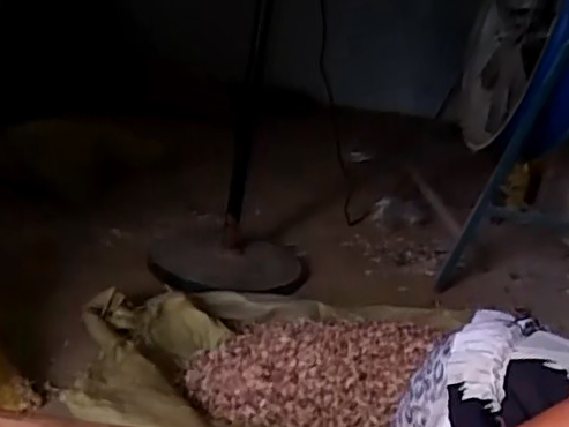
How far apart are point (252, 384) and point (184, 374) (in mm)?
129

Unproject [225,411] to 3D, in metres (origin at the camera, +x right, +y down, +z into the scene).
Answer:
(-0.094, 0.314, 1.075)

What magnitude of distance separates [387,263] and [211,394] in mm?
643

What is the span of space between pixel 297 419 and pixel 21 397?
0.424 metres

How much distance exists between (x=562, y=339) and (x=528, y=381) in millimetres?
49

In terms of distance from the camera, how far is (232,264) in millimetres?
1407

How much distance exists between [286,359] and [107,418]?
303mm

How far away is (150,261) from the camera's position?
4.816ft

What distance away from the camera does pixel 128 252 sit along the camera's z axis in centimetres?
148.7

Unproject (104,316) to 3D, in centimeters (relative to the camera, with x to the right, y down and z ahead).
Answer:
(-32.6, 18.7, 122.5)

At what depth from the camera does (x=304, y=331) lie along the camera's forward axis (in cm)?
118.2

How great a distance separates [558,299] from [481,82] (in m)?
0.543

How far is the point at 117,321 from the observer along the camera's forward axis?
1.215 meters

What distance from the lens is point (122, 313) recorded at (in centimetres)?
122.5

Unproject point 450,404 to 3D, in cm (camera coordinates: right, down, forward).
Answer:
(11.5, 13.3, 47.2)

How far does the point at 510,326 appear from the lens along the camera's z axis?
48.9cm

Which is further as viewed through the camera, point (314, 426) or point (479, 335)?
point (314, 426)

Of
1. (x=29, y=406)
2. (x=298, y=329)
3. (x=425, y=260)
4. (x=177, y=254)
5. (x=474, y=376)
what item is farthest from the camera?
(x=425, y=260)

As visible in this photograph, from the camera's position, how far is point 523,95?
1.432 m

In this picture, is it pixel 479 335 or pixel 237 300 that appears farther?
pixel 237 300

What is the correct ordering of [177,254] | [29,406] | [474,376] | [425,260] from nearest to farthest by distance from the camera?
[474,376]
[29,406]
[177,254]
[425,260]

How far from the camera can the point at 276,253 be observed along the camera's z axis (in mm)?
1524

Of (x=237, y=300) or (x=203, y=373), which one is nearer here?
(x=203, y=373)
